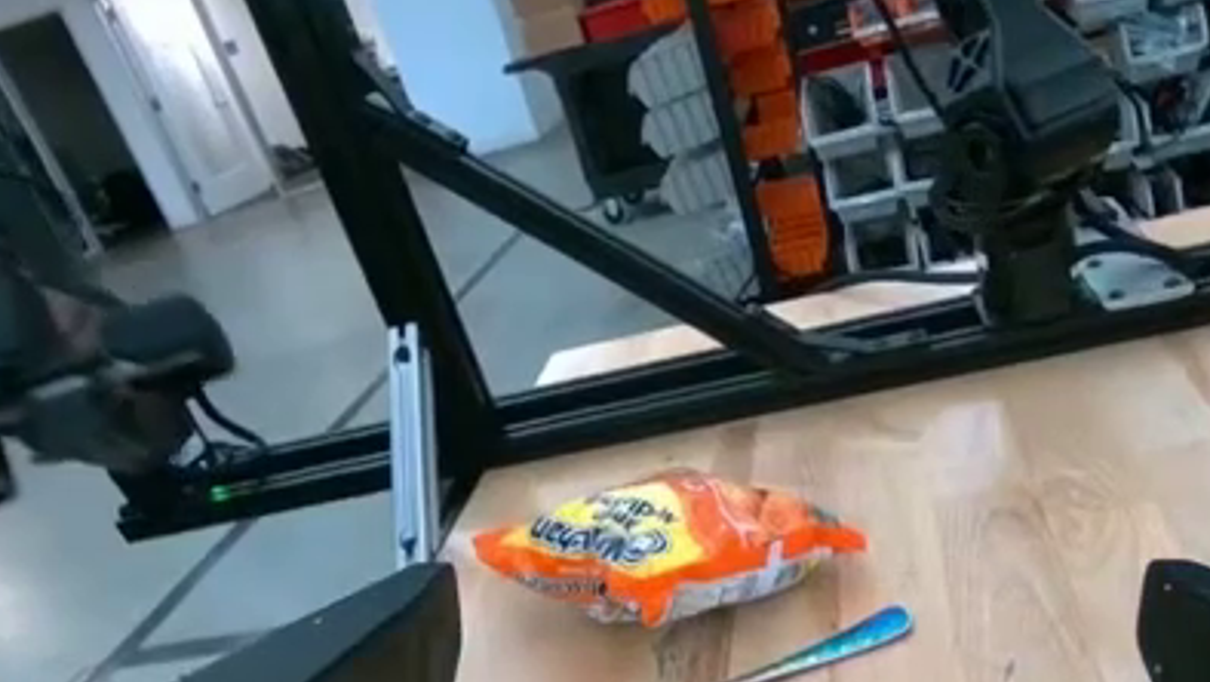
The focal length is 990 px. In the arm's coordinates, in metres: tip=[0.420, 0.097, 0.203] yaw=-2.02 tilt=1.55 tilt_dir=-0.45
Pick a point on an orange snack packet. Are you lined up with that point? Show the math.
Orange snack packet: pixel (680, 545)
Going straight down, the gripper lands: below the image
Offset right in the image: about -0.058 m
Offset up in the image: about 0.264 m
Image right, in the arm's axes = (cos(yaw), sin(yaw)) = (cos(-2.02), sin(-2.02)) = (-0.434, -0.901)
Image up, in the arm's axes = (-sin(yaw), cos(yaw)) = (0.901, -0.434)
Move = offset right * image right + offset up * image up = -0.058 * (-0.434, -0.901) + 0.264 * (0.901, -0.434) = (0.263, -0.062) m
Goal = tip + move = (0.420, 0.097) + (0.263, -0.062) = (0.683, 0.035) m
Length of the move = sqrt(0.263^2 + (-0.062)^2) = 0.270 m
Lined up (within 0.02 m)? 0.270 >= 0.02, so no
